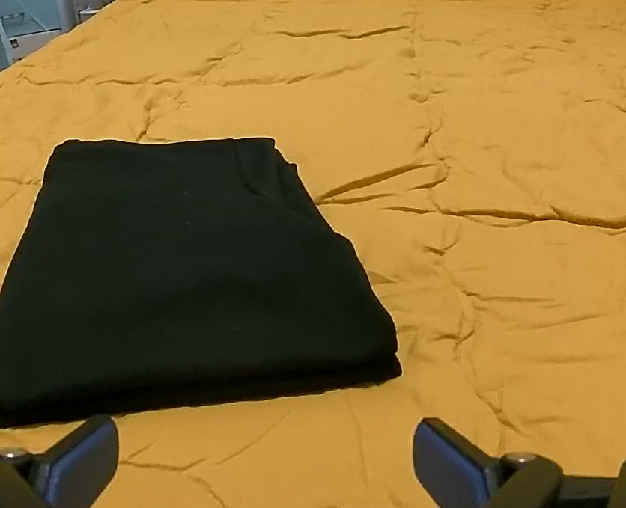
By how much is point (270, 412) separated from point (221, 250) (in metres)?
0.159

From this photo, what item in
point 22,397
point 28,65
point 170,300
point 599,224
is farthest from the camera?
point 28,65

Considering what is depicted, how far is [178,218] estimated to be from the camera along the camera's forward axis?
1.677 feet

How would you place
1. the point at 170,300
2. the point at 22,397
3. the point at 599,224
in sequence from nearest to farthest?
the point at 22,397, the point at 170,300, the point at 599,224

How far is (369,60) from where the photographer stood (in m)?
0.980

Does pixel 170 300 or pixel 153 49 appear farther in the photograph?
pixel 153 49

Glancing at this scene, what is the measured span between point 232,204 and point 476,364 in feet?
0.892

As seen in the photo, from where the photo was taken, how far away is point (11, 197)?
0.584 meters

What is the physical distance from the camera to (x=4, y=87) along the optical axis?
88.0cm

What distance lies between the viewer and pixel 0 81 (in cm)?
89.4

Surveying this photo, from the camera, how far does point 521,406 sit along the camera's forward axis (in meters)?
0.360

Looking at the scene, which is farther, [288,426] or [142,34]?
[142,34]

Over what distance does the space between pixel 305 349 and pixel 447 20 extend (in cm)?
112.1

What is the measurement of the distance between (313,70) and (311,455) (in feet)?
2.428

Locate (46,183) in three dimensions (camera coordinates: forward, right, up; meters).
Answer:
(0.576, -0.294, 0.082)

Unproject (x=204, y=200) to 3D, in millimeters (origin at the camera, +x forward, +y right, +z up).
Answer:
(537, -104, 52)

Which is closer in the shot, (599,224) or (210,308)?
(210,308)

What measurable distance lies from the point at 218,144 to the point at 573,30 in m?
1.034

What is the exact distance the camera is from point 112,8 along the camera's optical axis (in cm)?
130.4

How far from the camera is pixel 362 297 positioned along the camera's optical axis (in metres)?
0.423

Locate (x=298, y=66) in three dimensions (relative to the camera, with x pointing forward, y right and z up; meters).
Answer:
(0.953, -0.023, 0.328)

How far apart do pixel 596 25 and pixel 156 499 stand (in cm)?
150.3

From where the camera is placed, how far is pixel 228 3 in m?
1.373
